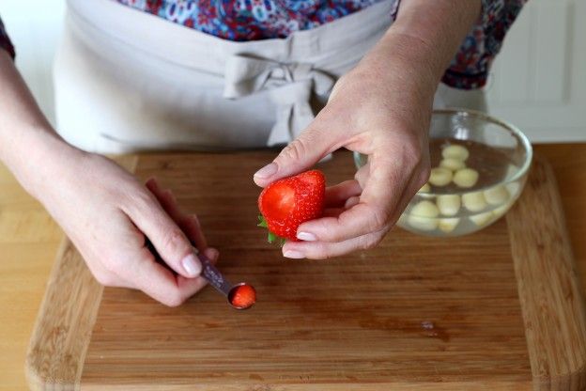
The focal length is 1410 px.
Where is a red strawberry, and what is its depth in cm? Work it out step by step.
Position in the image: (292, 203)
Endpoints: (260, 226), (323, 175)
Apparent size = sqrt((323 - 260)^2 + (226 - 175)^2) = 81 px
Physical size ≈ 5.6 cm
Depth = focal length * physical size / apparent size = 1410 * 5.6 / 81 = 97.5 cm
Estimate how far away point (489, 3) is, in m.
1.194
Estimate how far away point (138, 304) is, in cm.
106.1
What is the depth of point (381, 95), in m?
1.008
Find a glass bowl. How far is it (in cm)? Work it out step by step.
Position in the image: (469, 175)
Endpoints: (418, 233), (510, 124)
Apparent size = sqrt((510 - 418)^2 + (233 - 124)^2) = 143 px
Physical size ≈ 11.7 cm
Depth = focal length * physical size / apparent size = 1410 * 11.7 / 143 = 115.4 cm
